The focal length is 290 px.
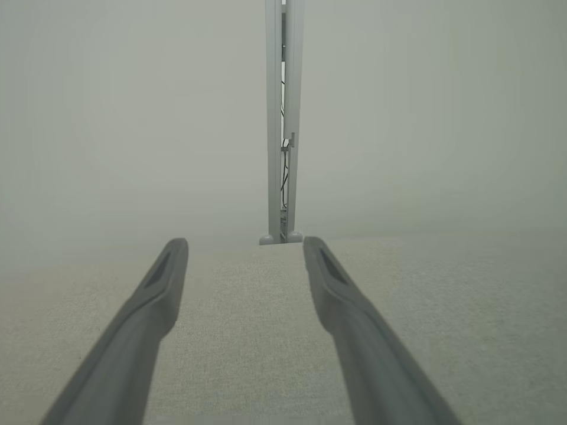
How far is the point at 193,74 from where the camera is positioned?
1.985ft

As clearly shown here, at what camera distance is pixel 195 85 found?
0.614 metres

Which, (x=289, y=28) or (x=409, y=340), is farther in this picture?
(x=289, y=28)

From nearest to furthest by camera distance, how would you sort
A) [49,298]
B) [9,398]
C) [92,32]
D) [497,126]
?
[9,398], [49,298], [92,32], [497,126]

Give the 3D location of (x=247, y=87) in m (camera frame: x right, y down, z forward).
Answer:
(-0.081, -0.273, 0.634)

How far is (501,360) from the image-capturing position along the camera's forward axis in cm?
27.1

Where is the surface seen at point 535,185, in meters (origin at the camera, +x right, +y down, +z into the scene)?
(0.678, -0.073, 0.833)

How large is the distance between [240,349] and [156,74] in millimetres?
582

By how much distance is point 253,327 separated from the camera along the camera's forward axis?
0.971ft

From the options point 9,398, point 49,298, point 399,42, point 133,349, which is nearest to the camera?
point 133,349

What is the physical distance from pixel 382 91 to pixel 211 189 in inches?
18.06

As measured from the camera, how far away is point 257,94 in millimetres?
643

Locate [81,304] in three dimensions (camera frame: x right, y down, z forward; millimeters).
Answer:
(-249, 114, 324)

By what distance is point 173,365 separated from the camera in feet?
0.817

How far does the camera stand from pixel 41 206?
0.650m

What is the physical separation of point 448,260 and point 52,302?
0.547 meters

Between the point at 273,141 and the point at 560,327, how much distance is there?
569 millimetres

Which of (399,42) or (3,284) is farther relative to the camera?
(399,42)

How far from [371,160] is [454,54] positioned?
28.2cm

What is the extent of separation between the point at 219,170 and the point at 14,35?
49.9 cm

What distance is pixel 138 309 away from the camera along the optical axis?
6.7 centimetres

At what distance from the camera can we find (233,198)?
72.3 centimetres

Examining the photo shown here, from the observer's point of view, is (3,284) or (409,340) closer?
(409,340)
